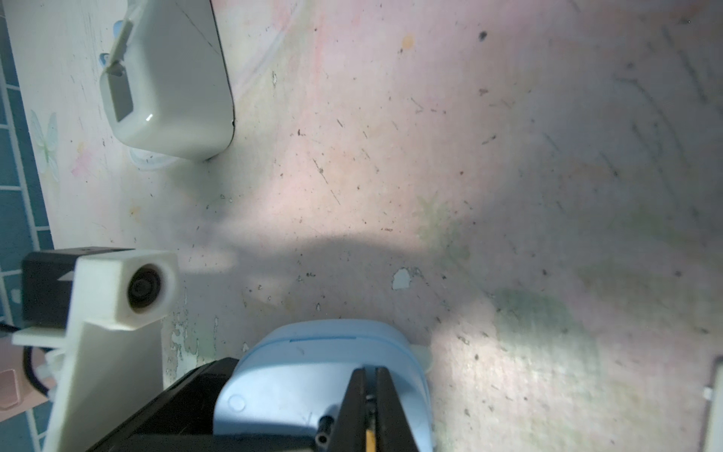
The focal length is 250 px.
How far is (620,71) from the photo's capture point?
8.8cm

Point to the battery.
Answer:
(370, 439)

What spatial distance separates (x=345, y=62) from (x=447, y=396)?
0.554 ft

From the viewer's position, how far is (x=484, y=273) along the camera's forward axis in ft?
0.376

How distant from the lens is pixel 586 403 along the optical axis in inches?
4.06

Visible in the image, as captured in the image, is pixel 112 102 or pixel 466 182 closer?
pixel 466 182

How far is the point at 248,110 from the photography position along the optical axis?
168 mm

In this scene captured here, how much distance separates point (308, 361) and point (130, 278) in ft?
0.283

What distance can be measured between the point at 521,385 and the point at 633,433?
38 millimetres

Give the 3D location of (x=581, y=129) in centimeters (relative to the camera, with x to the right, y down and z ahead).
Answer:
(8.0, -3.6, 9.4)

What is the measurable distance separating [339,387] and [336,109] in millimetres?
125

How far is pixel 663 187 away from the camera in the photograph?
0.086 meters

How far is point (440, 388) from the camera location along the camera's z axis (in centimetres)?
13.0

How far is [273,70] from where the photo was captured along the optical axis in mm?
155

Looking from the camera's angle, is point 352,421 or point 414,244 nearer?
point 352,421

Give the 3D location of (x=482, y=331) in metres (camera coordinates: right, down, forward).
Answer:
(0.054, 0.042, 0.118)

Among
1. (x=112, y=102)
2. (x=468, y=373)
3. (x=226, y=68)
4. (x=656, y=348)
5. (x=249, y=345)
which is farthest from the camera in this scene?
(x=249, y=345)

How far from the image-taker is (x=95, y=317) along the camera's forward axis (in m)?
0.106
